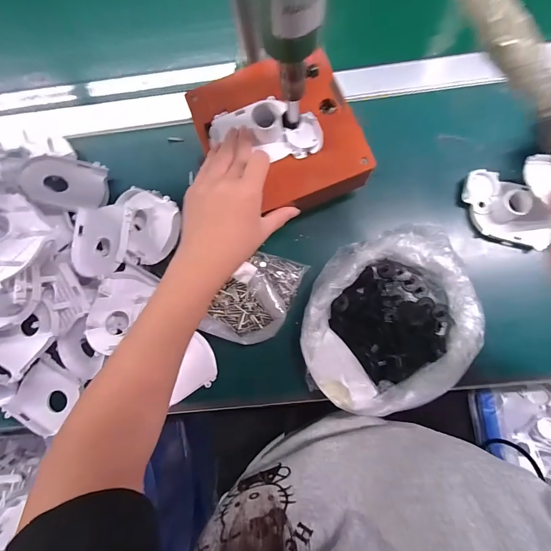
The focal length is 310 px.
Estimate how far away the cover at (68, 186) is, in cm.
36.4
